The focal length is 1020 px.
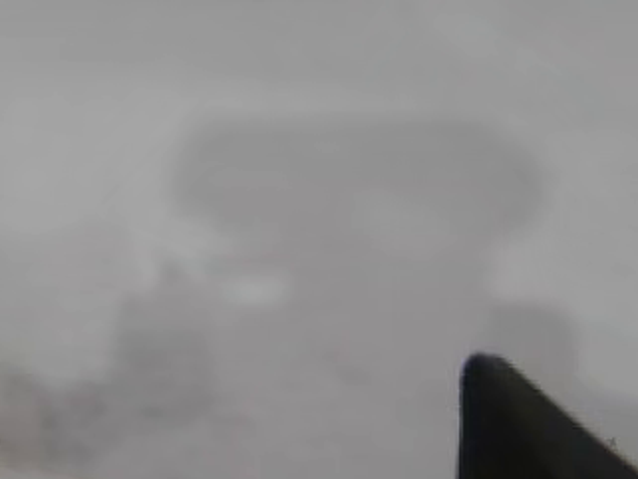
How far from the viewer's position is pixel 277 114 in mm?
276

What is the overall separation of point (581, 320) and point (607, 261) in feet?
0.054

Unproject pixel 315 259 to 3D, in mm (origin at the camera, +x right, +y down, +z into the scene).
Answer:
(-1, 5, 272)

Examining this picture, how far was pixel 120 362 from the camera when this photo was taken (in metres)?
0.273

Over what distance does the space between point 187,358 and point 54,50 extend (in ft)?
0.310

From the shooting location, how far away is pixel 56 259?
0.276 meters

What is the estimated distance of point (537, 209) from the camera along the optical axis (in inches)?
10.61

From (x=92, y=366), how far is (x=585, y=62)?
15.3 cm

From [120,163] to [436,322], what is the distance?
9.5 cm

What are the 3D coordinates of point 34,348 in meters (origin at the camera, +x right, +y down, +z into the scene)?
(-0.077, 0.030, 0.274)

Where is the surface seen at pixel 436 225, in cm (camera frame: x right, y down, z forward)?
(3.0, -0.4, 27.1)

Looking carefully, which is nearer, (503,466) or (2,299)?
(503,466)

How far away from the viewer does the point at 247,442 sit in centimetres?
26.9

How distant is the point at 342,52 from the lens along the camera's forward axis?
0.905 ft

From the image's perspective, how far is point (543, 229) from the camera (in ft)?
0.882

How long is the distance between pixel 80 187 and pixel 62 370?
50 mm

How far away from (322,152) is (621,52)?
81mm

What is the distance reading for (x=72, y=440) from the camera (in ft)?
0.891

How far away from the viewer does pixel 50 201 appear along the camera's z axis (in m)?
0.278

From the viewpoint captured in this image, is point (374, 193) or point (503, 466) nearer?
point (503, 466)
